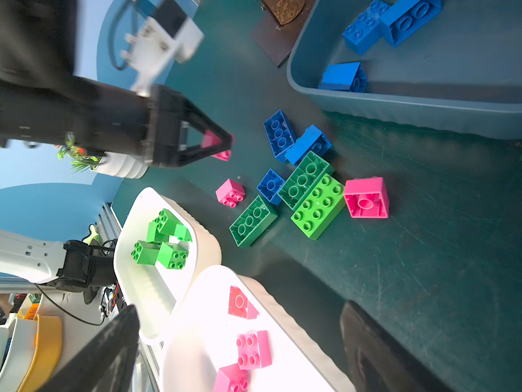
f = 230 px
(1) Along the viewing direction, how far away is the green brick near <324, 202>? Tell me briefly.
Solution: Approximately 244 mm.
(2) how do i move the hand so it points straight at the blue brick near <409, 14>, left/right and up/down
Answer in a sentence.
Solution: Move the gripper 189 mm right and 132 mm up.
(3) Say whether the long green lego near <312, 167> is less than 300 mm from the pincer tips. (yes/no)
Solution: Yes
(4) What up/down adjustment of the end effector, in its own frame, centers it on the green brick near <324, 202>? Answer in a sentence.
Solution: In the gripper's frame, the vertical correction needed to align with the green brick near <324, 202> is 37 mm down.
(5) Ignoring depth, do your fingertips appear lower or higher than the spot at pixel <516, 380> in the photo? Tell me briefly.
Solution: The fingertips are higher in the photo.
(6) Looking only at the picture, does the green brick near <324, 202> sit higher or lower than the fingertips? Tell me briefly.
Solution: In the picture, the green brick near <324, 202> appears higher than the fingertips.
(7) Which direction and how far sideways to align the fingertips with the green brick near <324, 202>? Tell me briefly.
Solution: Maybe 98 mm right.
